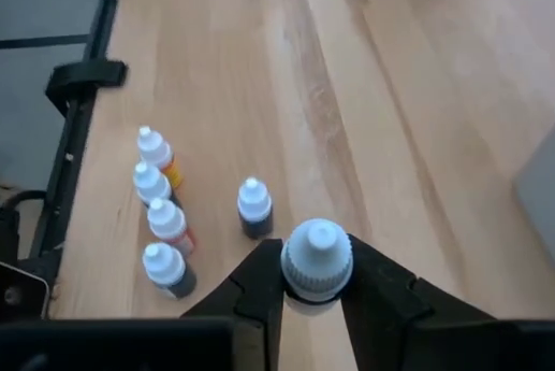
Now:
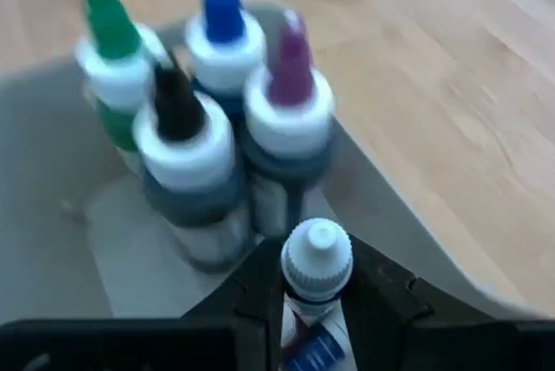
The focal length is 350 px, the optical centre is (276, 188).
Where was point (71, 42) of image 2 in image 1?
[458, 35]
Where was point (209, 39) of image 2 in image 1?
out of view
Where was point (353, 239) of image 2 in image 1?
on the gripper
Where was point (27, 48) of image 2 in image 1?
[422, 33]
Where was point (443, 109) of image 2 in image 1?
out of view
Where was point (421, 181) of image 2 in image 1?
out of view
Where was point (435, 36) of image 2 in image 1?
out of view
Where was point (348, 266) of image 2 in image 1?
on the gripper
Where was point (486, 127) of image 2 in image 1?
out of view
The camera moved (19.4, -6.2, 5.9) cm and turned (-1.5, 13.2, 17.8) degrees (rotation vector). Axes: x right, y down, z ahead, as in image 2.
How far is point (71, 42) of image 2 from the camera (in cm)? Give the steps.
Same point in image 1: (458, 35)
Lens distortion: small
With the camera's turn undone = (458, 35) rotated by (1.5, -13.2, -17.8) degrees = (316, 2)
Disparity in x = 316 − 71 = 245 px
Pixels from centre = 316 − 276 = 40 px
Depth = (focal length × move right − pixels from centre × move ahead) / disparity = (350 × 19.4 − 40 × 5.9) / 245 = (6790 − 236) / 245 = 6554 / 245 = 26.8 cm
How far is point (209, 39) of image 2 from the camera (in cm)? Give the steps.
Same point in image 1: out of view, so can't triangulate
Estimated depth ≈ 11.5 cm
